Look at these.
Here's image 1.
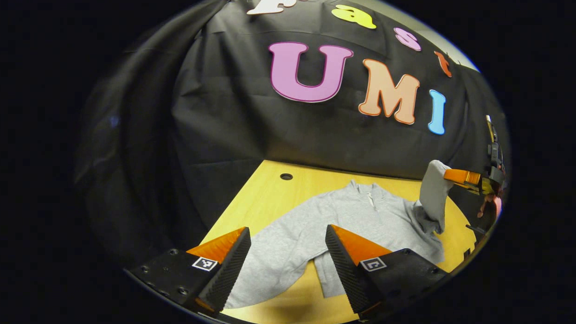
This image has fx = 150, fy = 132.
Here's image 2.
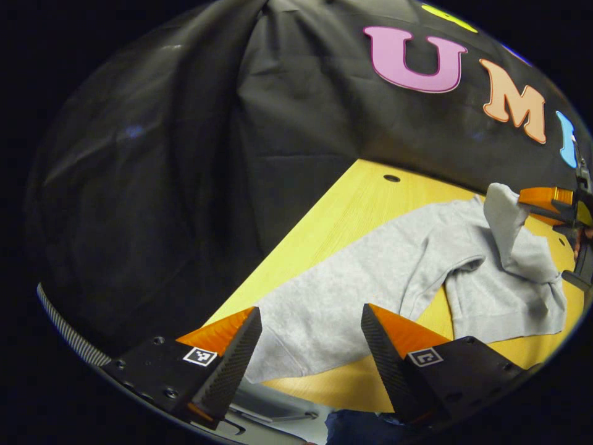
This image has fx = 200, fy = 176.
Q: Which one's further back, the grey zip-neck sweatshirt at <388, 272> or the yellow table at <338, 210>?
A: yellow table
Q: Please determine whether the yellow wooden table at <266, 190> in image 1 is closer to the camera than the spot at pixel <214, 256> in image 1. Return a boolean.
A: False
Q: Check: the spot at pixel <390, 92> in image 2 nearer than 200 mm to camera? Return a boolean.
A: False
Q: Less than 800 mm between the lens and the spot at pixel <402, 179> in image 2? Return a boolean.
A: True
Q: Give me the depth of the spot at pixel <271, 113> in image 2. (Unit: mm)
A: 539
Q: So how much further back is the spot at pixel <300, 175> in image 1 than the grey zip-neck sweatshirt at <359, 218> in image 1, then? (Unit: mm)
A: 212
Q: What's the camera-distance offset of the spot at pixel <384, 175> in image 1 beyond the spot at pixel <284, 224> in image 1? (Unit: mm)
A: 290
